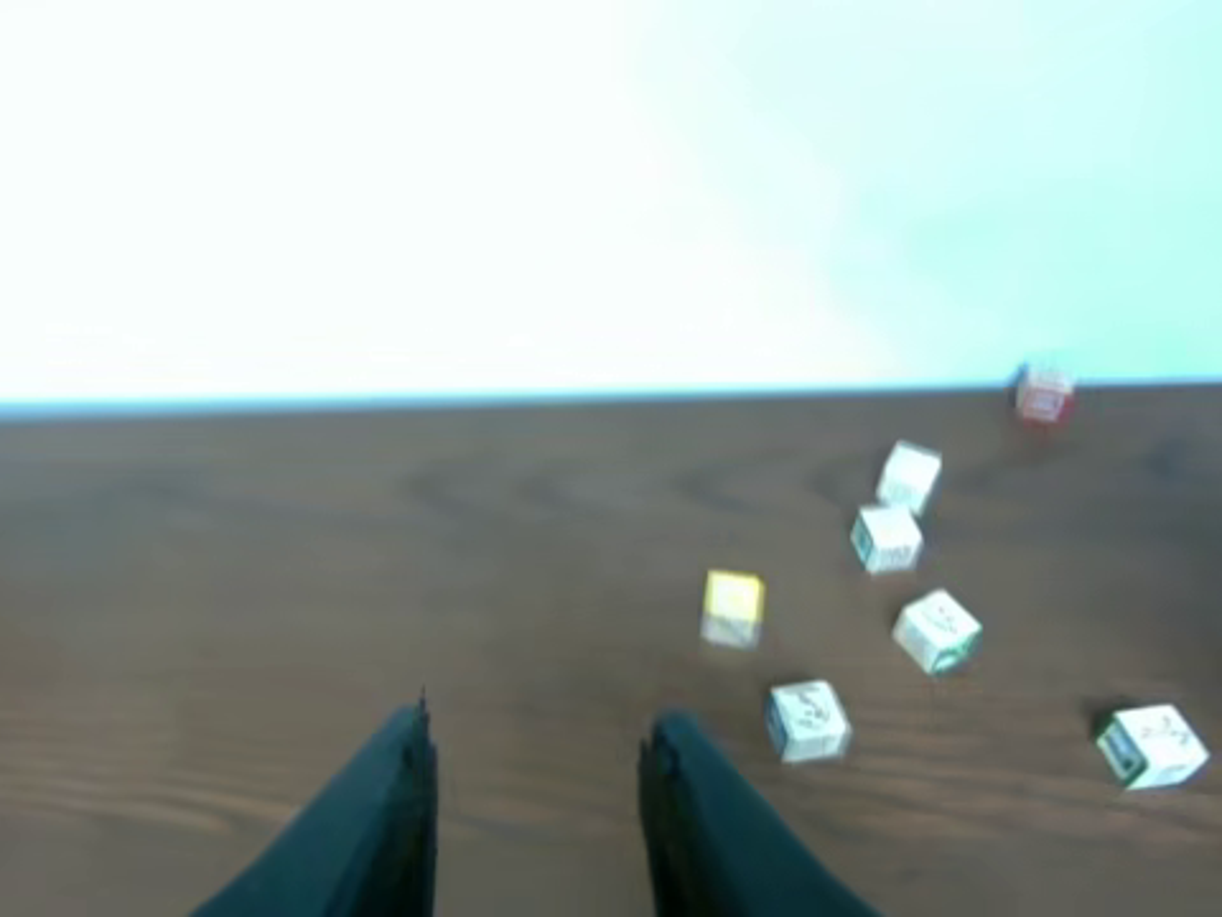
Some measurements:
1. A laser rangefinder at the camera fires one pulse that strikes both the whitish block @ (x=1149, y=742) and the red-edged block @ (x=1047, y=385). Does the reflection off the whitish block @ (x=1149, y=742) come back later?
no
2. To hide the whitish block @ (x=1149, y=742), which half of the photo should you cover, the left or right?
right
